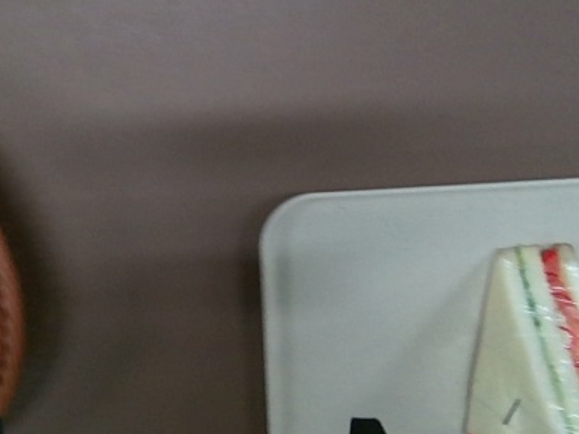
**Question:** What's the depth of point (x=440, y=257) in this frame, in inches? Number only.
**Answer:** 15.4

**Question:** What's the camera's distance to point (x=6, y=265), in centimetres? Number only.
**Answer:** 30.5

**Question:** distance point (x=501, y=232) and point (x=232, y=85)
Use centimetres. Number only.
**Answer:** 19.5

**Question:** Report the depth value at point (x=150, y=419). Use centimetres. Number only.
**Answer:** 40.5

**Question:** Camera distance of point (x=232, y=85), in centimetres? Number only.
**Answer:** 34.7

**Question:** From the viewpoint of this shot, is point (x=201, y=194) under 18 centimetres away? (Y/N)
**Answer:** N

